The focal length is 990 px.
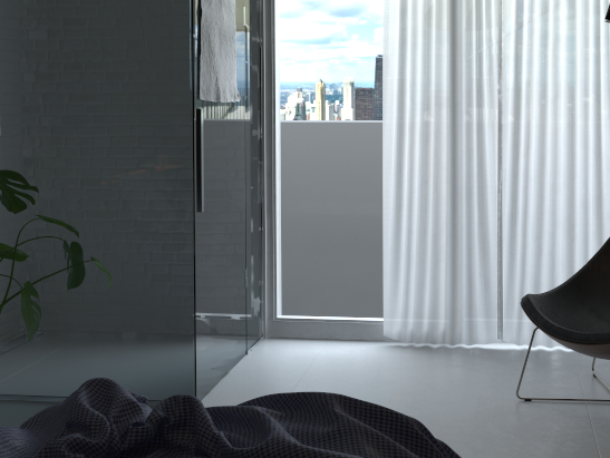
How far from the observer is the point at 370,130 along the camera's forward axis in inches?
208

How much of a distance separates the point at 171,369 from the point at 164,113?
43.0 inches

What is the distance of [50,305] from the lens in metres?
4.40

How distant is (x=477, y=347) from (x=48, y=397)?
84.6 inches

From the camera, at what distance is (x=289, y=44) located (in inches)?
209

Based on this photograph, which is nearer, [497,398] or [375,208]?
[497,398]

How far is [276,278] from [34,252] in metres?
1.47

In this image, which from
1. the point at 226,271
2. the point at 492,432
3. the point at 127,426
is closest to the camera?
the point at 127,426

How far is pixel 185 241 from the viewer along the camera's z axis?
4240mm

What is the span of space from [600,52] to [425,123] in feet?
3.15

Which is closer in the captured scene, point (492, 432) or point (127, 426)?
point (127, 426)

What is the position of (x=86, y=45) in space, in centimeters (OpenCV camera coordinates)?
(-93, -78, 421)

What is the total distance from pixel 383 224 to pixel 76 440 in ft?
10.5

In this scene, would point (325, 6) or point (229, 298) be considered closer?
point (229, 298)

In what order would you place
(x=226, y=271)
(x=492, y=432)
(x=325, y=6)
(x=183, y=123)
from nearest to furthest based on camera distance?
1. (x=492, y=432)
2. (x=183, y=123)
3. (x=226, y=271)
4. (x=325, y=6)

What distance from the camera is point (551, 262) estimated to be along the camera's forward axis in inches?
199

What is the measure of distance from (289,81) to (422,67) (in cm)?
74

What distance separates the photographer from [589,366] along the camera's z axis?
4802mm

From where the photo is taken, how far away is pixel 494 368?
15.8 feet

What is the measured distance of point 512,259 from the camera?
16.6 ft

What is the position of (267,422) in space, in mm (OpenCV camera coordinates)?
(-78, 411, 2161)

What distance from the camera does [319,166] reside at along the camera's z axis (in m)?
5.36

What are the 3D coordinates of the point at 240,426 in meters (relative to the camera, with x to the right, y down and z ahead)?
(-0.14, 0.44, 2.28)
